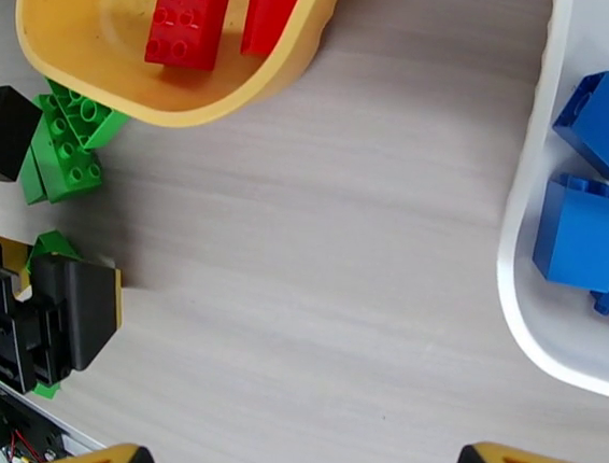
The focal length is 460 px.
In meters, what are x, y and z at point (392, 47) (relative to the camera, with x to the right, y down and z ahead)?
(0.039, -0.084, 0.192)

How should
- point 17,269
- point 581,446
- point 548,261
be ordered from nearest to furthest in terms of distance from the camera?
point 548,261 < point 581,446 < point 17,269

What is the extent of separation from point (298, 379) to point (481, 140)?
0.516 ft

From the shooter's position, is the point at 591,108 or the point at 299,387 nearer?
the point at 591,108

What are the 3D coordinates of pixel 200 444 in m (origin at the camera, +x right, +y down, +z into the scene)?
(-0.072, 0.144, 0.280)

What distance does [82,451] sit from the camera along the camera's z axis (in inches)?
13.16

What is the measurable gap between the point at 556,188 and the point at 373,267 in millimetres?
94

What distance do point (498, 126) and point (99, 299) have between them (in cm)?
21.2

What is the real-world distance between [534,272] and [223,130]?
0.547ft

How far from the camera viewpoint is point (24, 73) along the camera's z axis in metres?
0.261

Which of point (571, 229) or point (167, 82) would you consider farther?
point (167, 82)

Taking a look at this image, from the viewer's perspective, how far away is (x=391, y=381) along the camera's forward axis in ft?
0.745

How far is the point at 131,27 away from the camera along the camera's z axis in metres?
0.223

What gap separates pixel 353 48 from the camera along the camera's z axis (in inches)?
7.77

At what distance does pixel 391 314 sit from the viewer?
0.720ft

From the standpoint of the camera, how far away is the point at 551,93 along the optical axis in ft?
0.393

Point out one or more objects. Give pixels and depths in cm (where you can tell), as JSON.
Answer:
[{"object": "white tray", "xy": [532, 185]}, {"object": "yellow tray", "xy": [90, 56], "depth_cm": 20.4}]

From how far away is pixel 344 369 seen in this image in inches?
9.20
